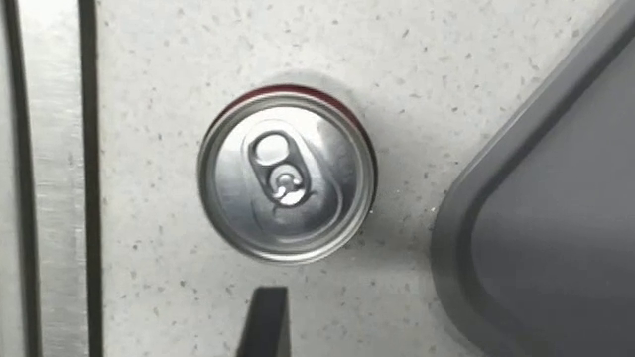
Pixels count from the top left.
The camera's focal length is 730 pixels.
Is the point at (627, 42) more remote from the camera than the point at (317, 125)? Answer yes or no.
Yes.
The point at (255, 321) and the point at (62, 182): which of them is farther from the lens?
The point at (62, 182) is the farther one.
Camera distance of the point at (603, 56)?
Its depth is about 31.1 centimetres.
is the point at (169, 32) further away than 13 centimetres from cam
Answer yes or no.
Yes.
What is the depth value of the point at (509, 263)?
Somewhere near 33.3 centimetres.
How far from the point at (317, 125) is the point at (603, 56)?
Around 15.8 centimetres.
